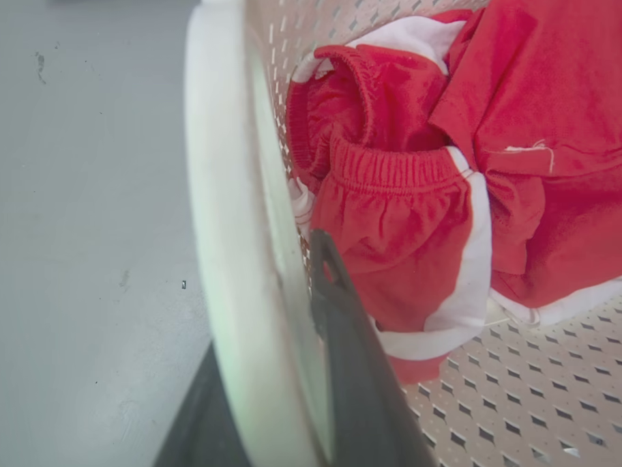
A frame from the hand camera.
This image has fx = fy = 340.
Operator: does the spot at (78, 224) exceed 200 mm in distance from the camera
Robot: yes
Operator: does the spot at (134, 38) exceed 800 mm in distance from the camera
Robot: no
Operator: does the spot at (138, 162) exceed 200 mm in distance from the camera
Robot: yes
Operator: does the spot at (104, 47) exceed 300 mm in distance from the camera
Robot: yes
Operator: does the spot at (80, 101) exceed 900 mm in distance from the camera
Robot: no
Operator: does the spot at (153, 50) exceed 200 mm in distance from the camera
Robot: yes
